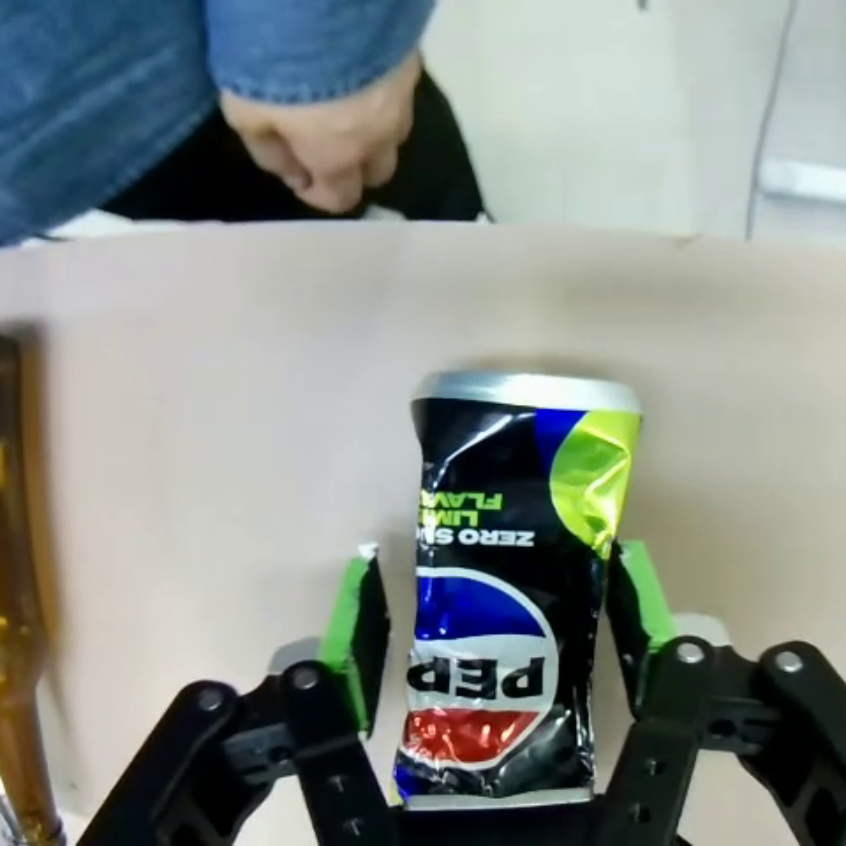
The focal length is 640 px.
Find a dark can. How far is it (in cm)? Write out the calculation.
Pixel: (527, 450)
Edges: (418, 587), (601, 596)
Span in pixels = sqrt((601 - 418)^2 + (596 - 587)^2) = 183 px
Physical span ≈ 3.6 cm
Depth = focal length * physical span / span in pixels = 640 * 3.6 / 183 = 12.6 cm
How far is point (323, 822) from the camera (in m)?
0.07
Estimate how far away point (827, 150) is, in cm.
86.8
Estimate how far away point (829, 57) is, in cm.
85.0
